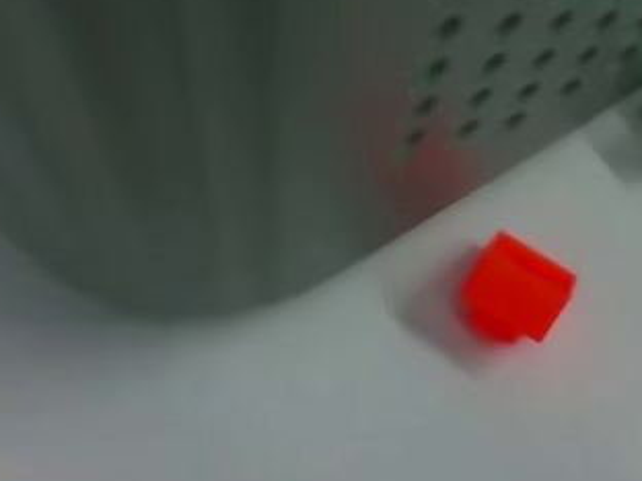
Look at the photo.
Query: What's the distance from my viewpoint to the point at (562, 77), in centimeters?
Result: Estimated at 18.1 cm.
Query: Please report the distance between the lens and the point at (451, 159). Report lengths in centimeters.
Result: Roughly 18.4 cm.
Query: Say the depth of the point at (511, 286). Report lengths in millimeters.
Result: Maybe 205 mm.
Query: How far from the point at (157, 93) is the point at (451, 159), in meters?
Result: Just about 0.079 m.
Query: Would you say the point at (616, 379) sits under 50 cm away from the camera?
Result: yep
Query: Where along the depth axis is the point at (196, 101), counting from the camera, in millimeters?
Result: Maybe 116 mm.
